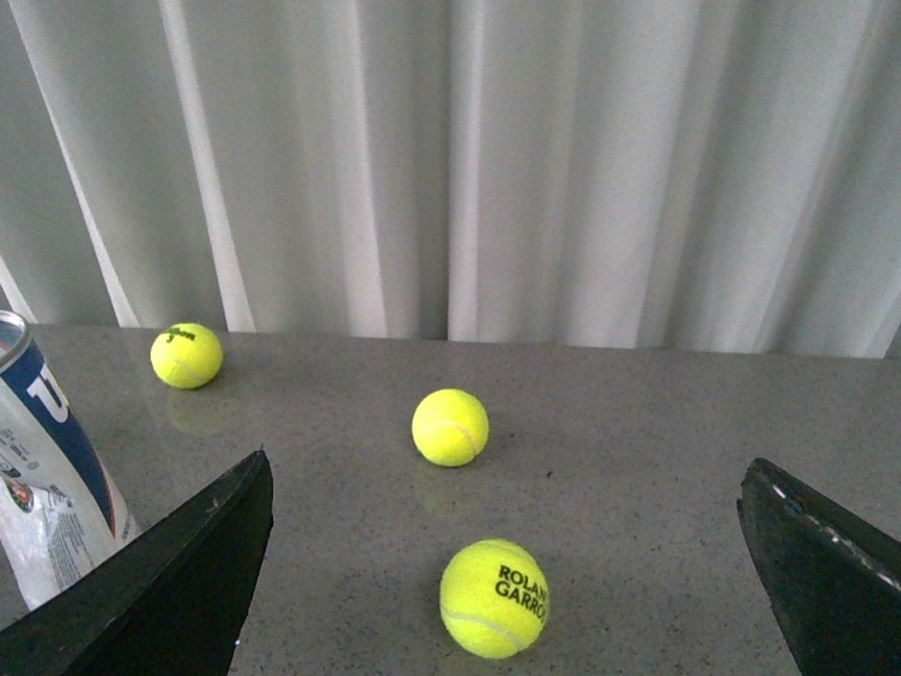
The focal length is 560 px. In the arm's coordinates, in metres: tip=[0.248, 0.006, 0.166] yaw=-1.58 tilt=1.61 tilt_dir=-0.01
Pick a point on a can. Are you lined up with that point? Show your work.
Can: pixel (66, 520)
Where the gripper would land, going straight down: below the picture
Error right in the picture ≈ -0.210 m
Error up in the picture ≈ 0.131 m
Picture right, in the arm's axes = (cos(yaw), sin(yaw)) = (cos(-1.58), sin(-1.58)) = (-0.009, -1.000)
Picture up, in the arm's axes = (-sin(yaw), cos(yaw)) = (1.000, -0.009)
Move = error right × picture right + error up × picture up = -0.210 × (-0.009, -1.000) + 0.131 × (1.000, -0.009) = (0.133, 0.209) m
Goal = tip + move = (0.248, 0.006) + (0.133, 0.209) = (0.381, 0.215) m
Distance to move = √(0.133² + 0.209²) = 0.248 m
Lined up (within 0.02 m)? 0.248 ≥ 0.02, so no
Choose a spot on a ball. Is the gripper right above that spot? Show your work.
Ball: pixel (496, 597)
Where the gripper would land, going straight down: below the picture
Error right in the picture ≈ 0.012 m
Error up in the picture ≈ 0.142 m
Picture right, in the arm's axes = (cos(yaw), sin(yaw)) = (cos(-1.58), sin(-1.58)) = (-0.009, -1.000)
Picture up, in the arm's axes = (-sin(yaw), cos(yaw)) = (1.000, -0.009)
Move = error right × picture right + error up × picture up = 0.012 × (-0.009, -1.000) + 0.142 × (1.000, -0.009) = (0.142, -0.013) m
Goal = tip + move = (0.248, 0.006) + (0.142, -0.013) = (0.390, -0.007) m
Distance to move = √(0.142² + (-0.013)²) = 0.143 m
Lined up (within 0.02 m)? 0.143 ≥ 0.02, so no
